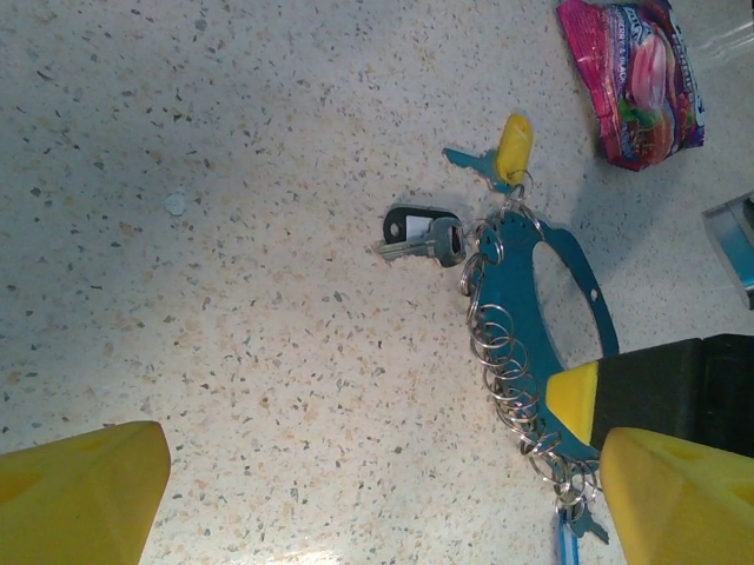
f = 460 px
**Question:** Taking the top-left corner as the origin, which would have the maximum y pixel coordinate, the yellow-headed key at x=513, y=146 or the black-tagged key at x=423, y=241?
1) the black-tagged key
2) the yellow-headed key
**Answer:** 1

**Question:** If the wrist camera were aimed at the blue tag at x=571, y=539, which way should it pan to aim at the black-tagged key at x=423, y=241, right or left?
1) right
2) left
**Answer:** 2

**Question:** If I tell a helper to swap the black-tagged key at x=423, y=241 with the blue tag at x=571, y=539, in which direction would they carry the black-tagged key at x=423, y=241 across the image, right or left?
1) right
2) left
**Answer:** 1

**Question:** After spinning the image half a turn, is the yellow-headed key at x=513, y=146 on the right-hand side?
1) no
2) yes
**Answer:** 1

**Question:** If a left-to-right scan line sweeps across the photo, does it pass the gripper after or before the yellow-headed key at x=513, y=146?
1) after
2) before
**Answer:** 2

